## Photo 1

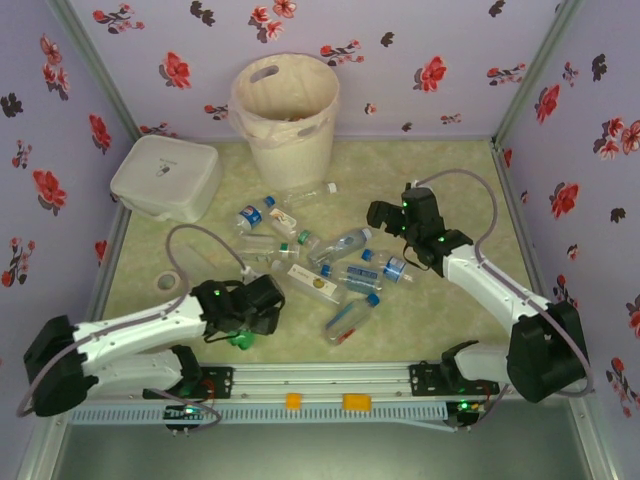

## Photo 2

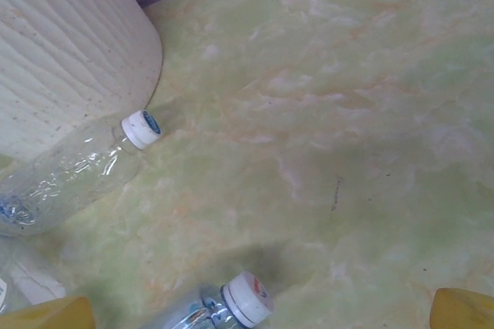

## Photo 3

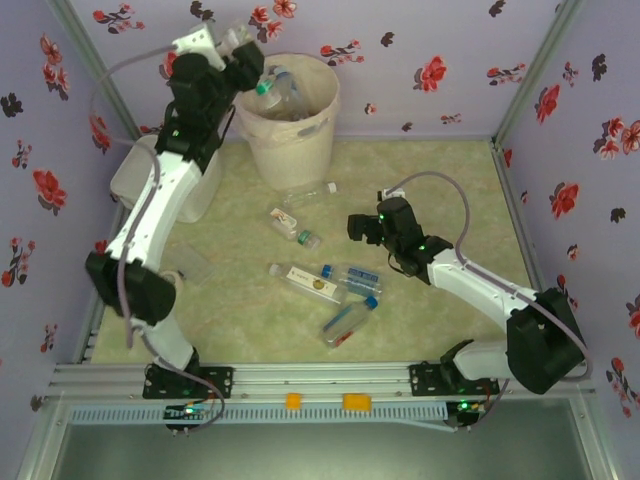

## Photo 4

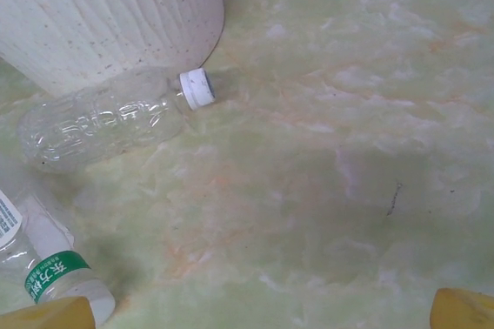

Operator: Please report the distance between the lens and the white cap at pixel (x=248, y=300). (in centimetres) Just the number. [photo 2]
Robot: 20.4
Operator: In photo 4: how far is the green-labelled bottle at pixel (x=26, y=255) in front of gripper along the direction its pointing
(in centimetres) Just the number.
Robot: 11.5
